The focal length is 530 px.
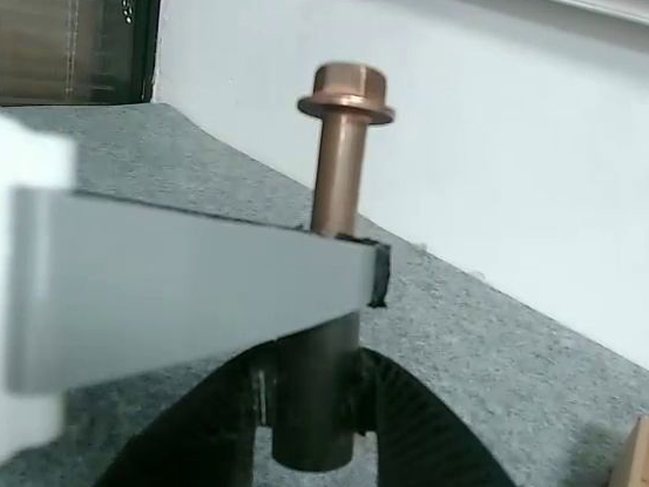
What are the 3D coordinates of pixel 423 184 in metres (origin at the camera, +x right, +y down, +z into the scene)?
(0.096, -0.057, 0.512)

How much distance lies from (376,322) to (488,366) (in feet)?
0.286

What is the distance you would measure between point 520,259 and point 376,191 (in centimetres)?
16.1

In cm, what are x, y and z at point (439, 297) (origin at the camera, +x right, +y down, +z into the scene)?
(9.9, 4.7, 45.2)

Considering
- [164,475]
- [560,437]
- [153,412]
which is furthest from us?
[560,437]

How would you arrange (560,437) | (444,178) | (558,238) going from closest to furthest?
(560,437) < (558,238) < (444,178)

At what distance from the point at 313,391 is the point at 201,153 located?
1.856ft

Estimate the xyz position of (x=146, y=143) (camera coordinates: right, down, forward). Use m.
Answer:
(-0.206, -0.115, 0.627)

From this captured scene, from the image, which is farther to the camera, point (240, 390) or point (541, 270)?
point (541, 270)

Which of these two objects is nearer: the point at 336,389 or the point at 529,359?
the point at 336,389

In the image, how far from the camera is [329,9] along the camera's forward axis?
21.18 inches

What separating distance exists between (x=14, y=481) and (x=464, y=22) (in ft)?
1.462

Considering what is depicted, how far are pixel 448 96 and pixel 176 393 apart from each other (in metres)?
0.343

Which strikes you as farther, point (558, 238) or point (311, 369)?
point (558, 238)

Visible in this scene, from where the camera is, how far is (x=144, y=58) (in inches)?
29.28

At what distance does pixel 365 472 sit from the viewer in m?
0.268

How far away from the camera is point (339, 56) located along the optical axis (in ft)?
1.774

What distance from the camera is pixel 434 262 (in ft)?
1.673

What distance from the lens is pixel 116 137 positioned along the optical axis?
622mm

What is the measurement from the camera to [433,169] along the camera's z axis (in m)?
0.502

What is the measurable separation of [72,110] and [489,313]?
55.1cm

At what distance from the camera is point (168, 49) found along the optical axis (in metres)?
0.713

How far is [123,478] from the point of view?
77 mm
